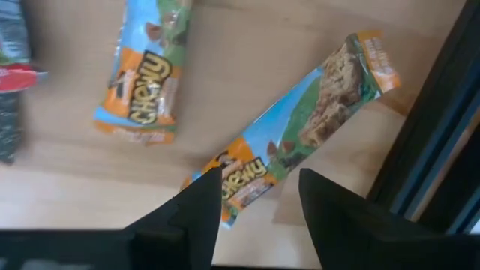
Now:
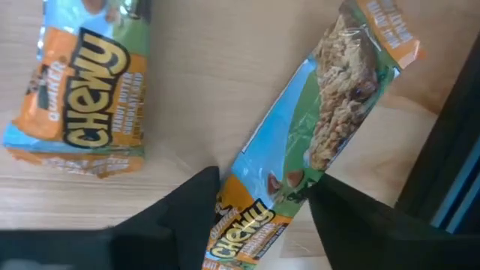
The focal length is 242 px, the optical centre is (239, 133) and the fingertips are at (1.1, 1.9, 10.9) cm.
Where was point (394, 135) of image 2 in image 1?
[369, 131]
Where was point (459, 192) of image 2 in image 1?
[414, 183]
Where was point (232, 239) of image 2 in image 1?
[231, 183]
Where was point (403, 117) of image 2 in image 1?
[379, 117]
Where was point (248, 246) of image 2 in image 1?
[241, 193]
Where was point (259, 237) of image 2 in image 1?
[250, 187]
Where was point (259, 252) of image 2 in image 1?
[247, 201]
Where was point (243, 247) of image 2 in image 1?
[237, 192]
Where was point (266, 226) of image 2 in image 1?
[259, 179]
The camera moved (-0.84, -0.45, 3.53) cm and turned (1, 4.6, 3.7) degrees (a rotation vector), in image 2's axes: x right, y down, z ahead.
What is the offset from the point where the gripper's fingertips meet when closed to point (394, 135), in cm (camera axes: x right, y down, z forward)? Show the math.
In image 1: (369, 131)
Lens distortion: small
With the camera's turn undone = (369, 131) rotated by (-1, -4.6, -3.7) degrees = (345, 128)
Parallax in x = 345 - 394 = -49 px
Pixels from centre = 345 - 239 = 106 px
Depth = (focal length × move right - pixels from centre × move ahead) / parallax = (242 × (-0.84) - 106 × 3.53) / (-49) = (-203.28 - 374.18) / (-49) = -577.46 / (-49) = 11.8 cm
Right of the camera = (x - centre x) × depth / focal length = (394 - 239) × 11.8 / 242 = 7.6 cm
Down from the camera = (y - centre y) × depth / focal length = (135 - 133) × 11.8 / 242 = 0.1 cm
From the fingertips = (right, down, depth) - fingertips = (7.6, 0.1, 11.8) - (1.1, 1.9, 10.9) = (6.5, -1.8, 0.9) cm
Would closing now pinch that exact spot? no
